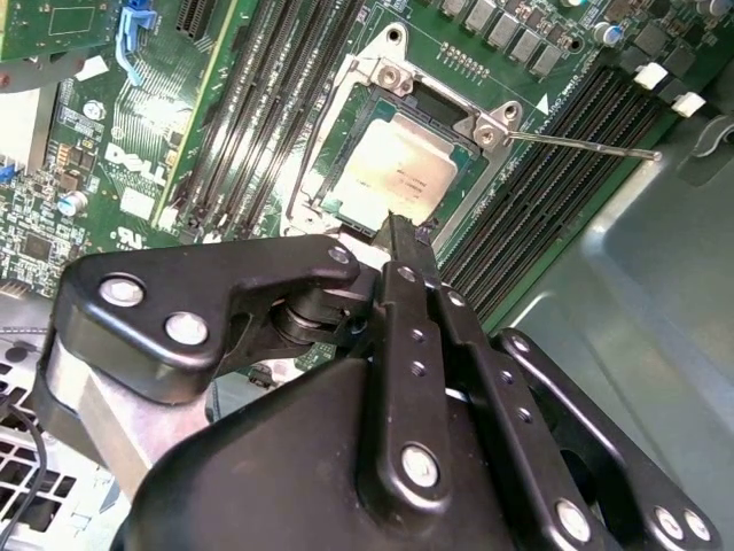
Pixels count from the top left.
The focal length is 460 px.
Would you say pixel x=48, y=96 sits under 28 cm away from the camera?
yes
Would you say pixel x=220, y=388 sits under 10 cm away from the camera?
no
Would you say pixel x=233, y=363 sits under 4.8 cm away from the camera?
no
